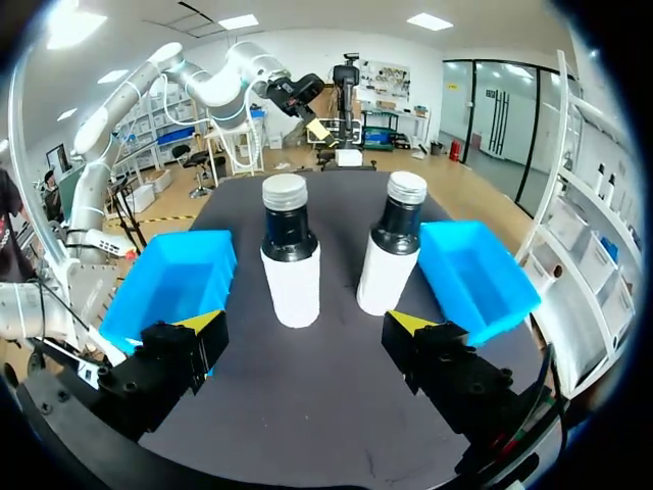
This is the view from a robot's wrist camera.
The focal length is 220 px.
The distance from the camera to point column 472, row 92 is 255cm.
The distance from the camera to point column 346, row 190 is 61cm.
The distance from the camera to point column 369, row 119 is 370cm.
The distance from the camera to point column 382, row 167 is 293cm.
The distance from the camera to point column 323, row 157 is 287cm.
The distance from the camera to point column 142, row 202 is 207cm.
